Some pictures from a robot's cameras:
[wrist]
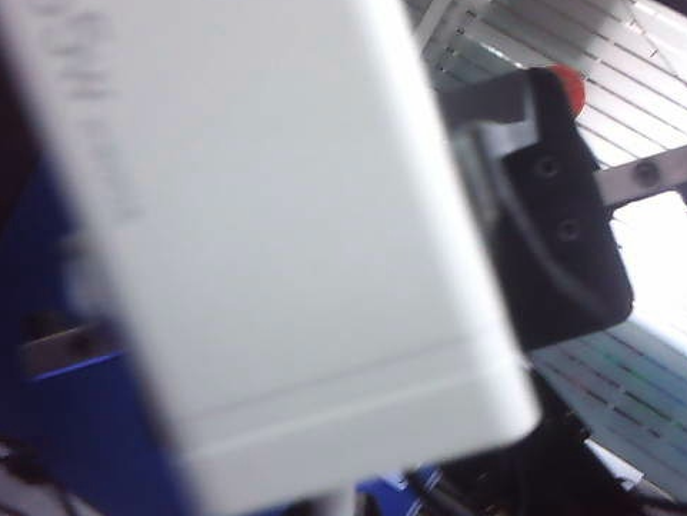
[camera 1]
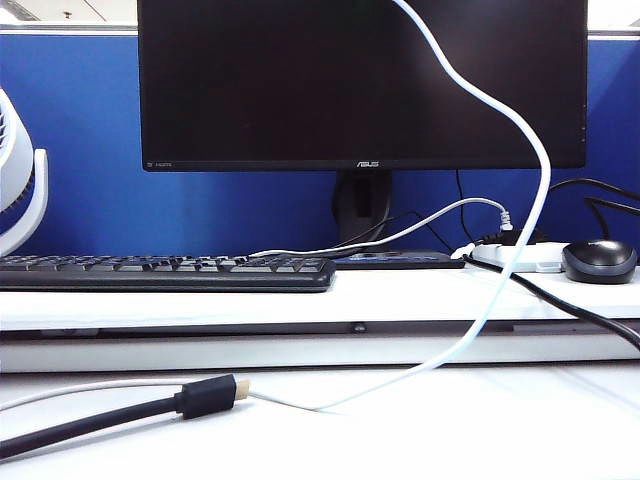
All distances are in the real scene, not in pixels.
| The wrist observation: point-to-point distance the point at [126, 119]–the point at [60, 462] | 871 millimetres |
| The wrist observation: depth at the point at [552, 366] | 1836 millimetres |
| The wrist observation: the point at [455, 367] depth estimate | 71 millimetres |
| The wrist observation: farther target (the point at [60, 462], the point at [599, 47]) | The point at [599, 47] |
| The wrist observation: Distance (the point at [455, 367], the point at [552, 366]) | 1885 millimetres |
